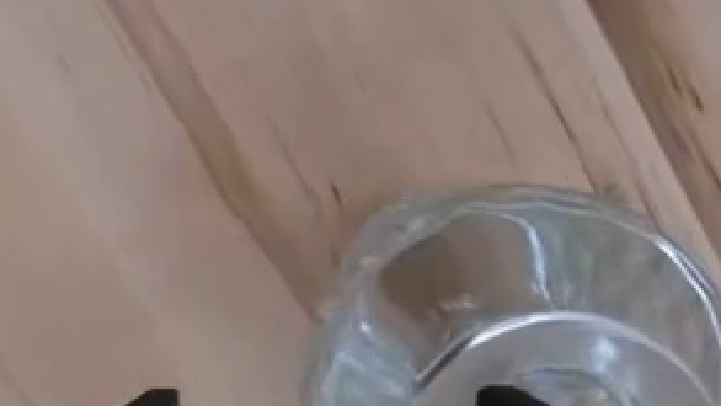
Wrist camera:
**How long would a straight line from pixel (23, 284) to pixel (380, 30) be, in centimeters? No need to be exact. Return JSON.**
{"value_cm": 11}

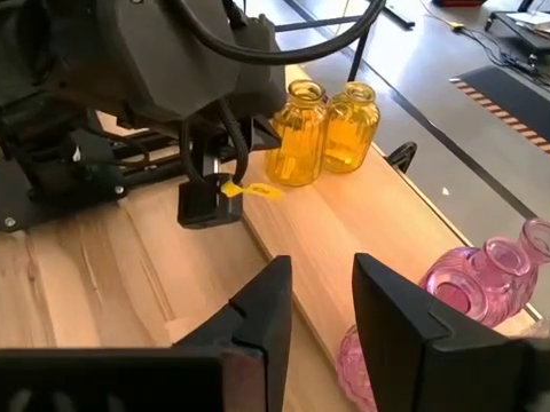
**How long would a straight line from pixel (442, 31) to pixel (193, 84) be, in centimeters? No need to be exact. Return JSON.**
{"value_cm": 310}

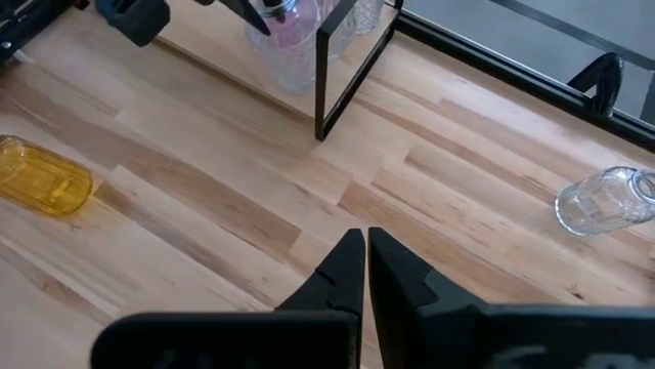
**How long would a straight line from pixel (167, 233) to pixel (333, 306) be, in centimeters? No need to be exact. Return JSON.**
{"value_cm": 36}

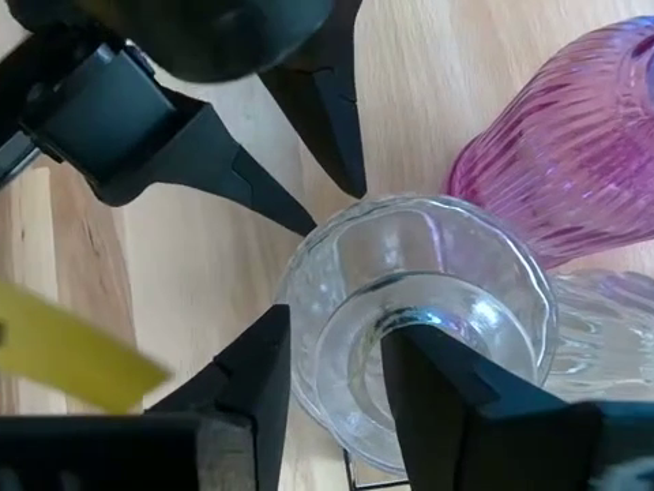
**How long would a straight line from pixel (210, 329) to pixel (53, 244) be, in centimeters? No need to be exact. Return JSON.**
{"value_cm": 11}

